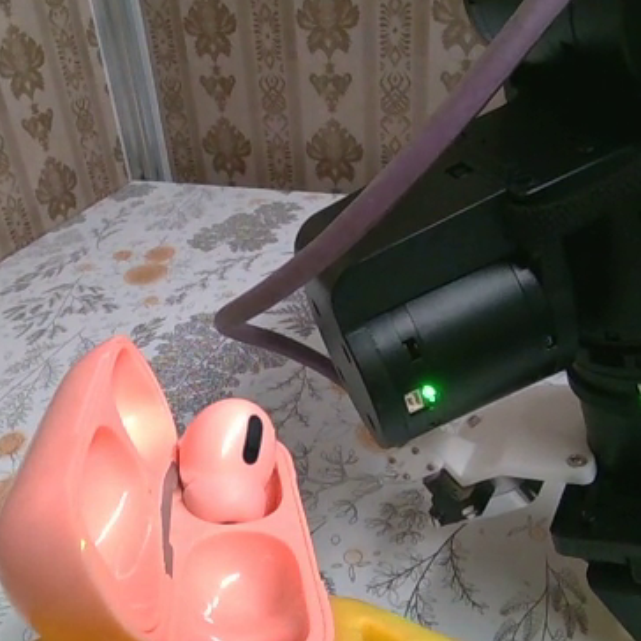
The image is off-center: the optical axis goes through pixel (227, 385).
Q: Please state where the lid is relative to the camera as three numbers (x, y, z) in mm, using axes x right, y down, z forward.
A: [-14, 14, 66]
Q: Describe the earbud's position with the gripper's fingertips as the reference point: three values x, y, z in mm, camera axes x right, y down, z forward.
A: [-2, -25, 7]
